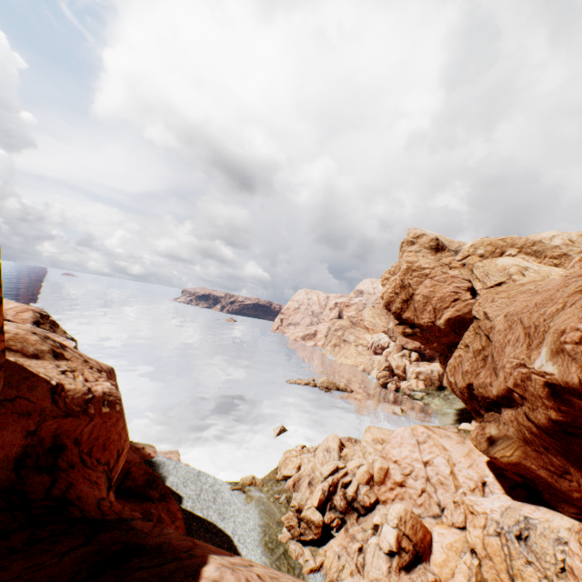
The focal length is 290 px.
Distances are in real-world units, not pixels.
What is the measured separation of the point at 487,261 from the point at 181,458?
59.3 m

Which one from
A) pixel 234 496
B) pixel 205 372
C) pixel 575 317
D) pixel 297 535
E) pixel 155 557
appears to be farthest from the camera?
pixel 205 372

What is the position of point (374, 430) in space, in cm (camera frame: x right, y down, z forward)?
(968, 1623, 3384)

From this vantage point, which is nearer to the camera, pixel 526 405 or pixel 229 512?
pixel 526 405

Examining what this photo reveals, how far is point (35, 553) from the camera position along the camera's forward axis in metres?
6.23

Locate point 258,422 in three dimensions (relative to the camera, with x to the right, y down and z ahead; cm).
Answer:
(-535, 2179, 4825)

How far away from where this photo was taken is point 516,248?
54.1 m

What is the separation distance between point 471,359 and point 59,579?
90.4 feet

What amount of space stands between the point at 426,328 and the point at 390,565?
40.0 m

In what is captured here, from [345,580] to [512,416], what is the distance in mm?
17131

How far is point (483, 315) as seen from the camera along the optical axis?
2533cm

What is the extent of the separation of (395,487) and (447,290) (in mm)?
34630

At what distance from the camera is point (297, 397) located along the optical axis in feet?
208

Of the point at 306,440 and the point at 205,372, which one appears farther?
the point at 205,372

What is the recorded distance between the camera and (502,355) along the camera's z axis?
20094mm

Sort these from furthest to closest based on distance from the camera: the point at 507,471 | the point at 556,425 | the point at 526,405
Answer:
the point at 507,471 > the point at 526,405 > the point at 556,425

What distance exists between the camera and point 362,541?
80.3 feet

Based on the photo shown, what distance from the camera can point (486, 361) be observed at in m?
23.3

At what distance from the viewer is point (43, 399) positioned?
33.7ft

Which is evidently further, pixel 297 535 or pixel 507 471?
pixel 297 535

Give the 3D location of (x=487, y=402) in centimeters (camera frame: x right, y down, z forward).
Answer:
(1481, 838, 2189)

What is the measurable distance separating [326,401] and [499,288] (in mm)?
46520

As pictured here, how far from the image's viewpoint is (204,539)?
2239 cm
